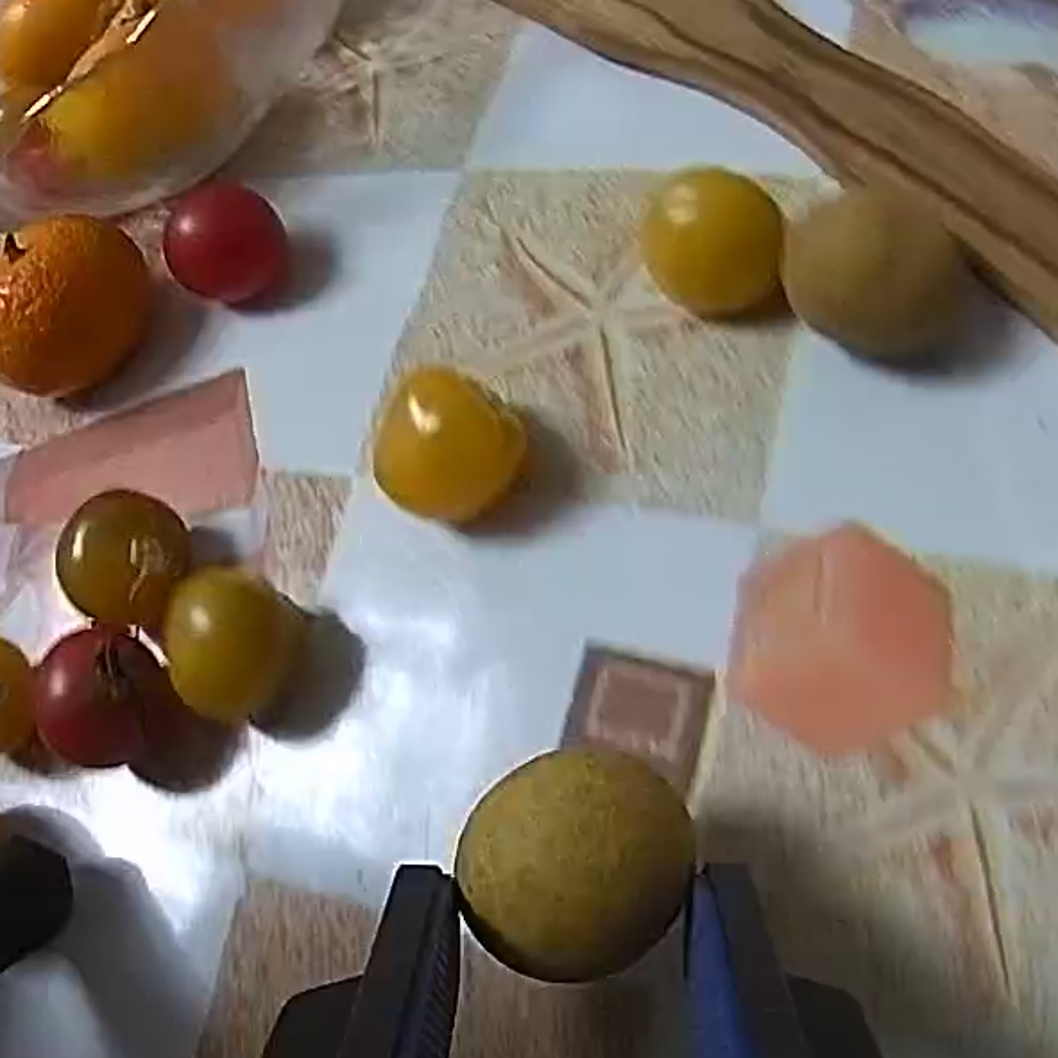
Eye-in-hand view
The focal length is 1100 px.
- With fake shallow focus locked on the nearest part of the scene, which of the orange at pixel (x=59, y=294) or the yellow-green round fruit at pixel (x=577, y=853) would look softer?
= the orange
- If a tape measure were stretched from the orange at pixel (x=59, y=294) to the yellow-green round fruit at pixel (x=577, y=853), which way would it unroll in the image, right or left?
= right
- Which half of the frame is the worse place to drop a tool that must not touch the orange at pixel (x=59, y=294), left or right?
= left
